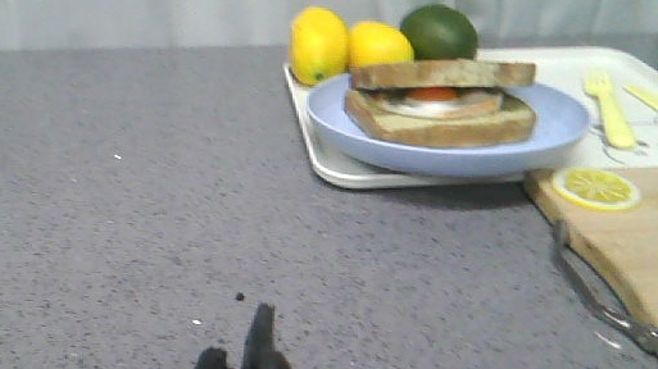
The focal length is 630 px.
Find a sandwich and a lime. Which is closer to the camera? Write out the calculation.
Sandwich: pixel (436, 104), depth ≈ 50.3 cm
Lime: pixel (440, 31), depth ≈ 62.8 cm
Compare the depths: 50.3 < 62.8
Answer: sandwich
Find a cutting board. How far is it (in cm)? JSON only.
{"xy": [616, 242], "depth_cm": 40.2}
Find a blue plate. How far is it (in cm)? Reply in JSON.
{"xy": [562, 123], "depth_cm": 51.5}
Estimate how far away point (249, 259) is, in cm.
41.9
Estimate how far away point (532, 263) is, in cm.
41.2
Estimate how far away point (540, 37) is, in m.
0.78
